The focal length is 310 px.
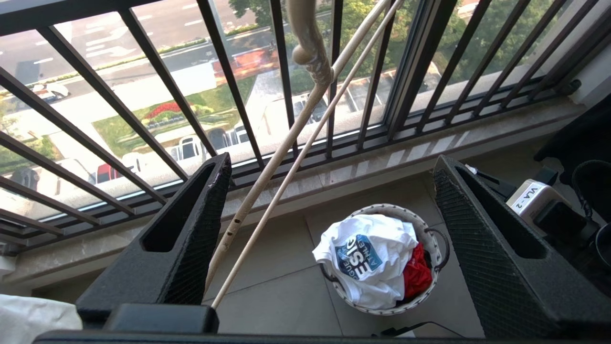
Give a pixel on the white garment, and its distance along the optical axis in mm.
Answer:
[367, 252], 878 mm

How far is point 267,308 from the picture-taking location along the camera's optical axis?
3.673 feet

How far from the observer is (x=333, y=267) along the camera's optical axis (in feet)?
2.99

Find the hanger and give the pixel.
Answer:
(267, 174)

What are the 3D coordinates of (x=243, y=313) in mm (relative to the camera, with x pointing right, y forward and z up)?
(-239, 1114, -489)

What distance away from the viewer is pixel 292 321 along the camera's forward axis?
111.1 cm

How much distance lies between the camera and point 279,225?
1.20 m

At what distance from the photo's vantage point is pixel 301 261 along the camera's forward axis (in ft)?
3.83

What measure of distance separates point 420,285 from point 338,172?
44.8cm

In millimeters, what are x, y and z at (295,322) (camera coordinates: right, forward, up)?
(-52, 1110, -519)

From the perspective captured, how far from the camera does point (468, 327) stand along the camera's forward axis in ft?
3.66

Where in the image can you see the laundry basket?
(382, 209)

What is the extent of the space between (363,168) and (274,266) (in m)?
0.49

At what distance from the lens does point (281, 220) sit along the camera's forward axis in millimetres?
1204

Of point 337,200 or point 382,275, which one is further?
point 337,200

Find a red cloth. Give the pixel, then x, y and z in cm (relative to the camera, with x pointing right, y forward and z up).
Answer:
[418, 274], at (33.2, 95.6, -30.0)

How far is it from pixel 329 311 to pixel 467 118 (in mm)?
854

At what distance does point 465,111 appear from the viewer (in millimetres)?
1120

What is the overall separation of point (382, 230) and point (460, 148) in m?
0.50
